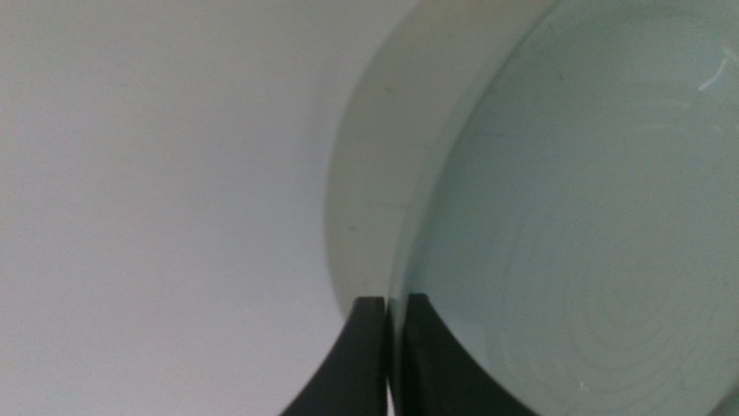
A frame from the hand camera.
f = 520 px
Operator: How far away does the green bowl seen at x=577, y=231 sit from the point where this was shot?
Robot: Approx. 13.8 cm
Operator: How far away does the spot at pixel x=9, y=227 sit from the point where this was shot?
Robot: Approx. 18.0 cm
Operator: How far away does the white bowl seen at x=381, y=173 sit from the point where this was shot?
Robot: Approx. 18.8 cm
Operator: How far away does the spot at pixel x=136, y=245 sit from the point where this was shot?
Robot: Approx. 18.6 cm
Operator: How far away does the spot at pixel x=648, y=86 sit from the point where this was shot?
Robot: Approx. 13.1 cm
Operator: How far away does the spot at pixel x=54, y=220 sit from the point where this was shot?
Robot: Approx. 18.1 cm
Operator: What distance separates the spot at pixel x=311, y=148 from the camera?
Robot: Approx. 18.6 cm
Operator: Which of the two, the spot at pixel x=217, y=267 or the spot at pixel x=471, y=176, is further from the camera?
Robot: The spot at pixel x=217, y=267
